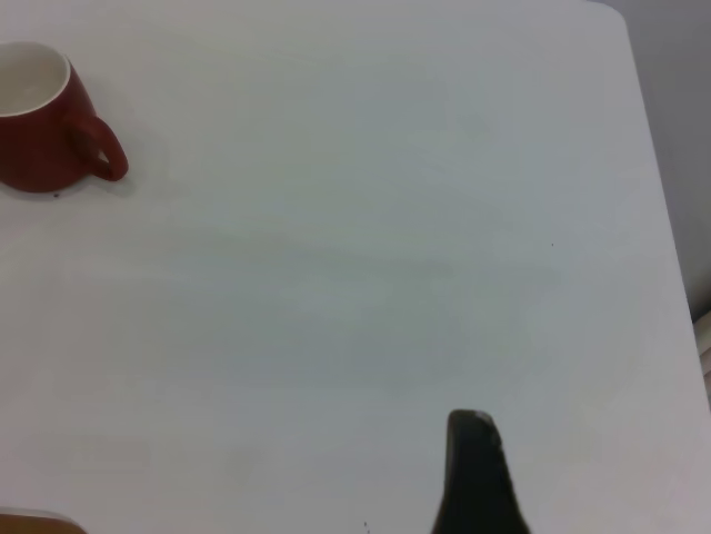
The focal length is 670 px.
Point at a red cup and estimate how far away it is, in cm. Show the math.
Position in the image: (52, 134)
Opposite edges: (63, 56), (63, 187)
Size in pixels = 187 − 56 = 131 px
Real size ≈ 10.1 cm
Depth = focal length × real size ÷ size in pixels = 670 × 10.1 ÷ 131 = 51.7 cm
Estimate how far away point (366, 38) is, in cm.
67.3
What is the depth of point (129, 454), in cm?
45.2
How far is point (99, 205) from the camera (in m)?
0.551
